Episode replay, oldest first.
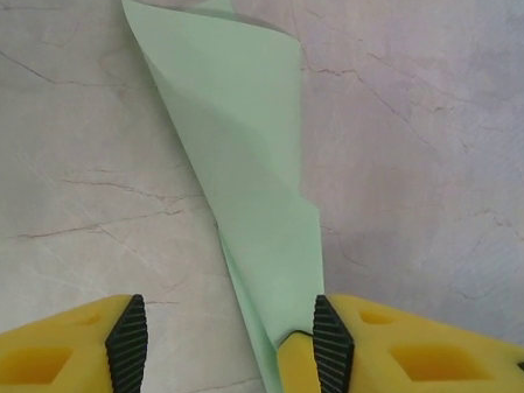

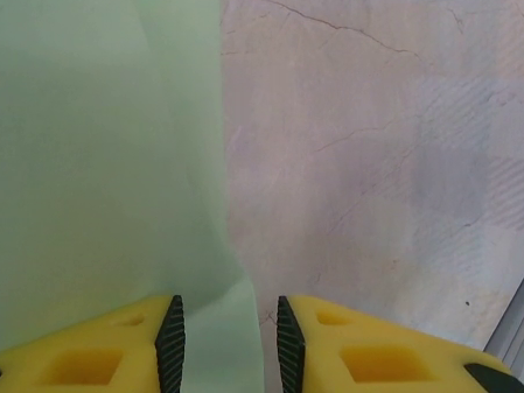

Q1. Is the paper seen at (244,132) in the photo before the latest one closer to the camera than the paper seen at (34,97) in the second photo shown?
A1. nope

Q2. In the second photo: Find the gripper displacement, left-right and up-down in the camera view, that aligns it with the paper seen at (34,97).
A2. left 0.031 meters / up 0.048 meters

